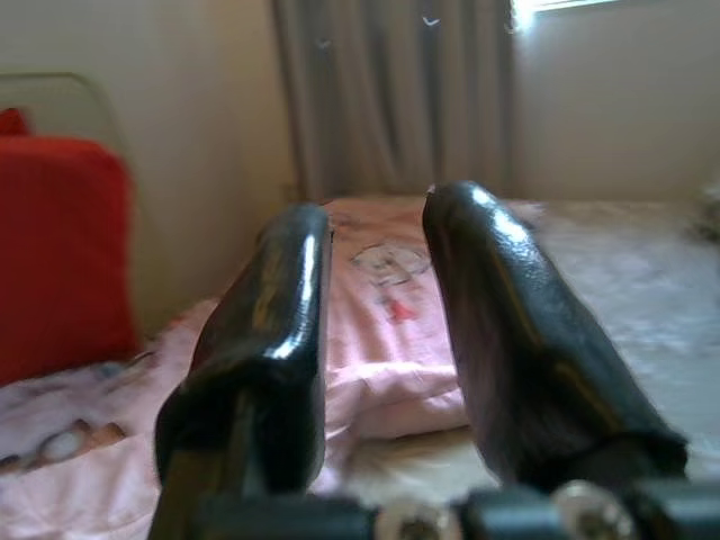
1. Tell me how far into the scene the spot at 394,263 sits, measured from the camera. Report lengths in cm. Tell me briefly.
Somewhere near 102.5cm.
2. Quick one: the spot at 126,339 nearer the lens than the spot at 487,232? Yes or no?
no
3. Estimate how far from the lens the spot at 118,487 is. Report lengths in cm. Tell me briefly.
The depth is 53.4cm.
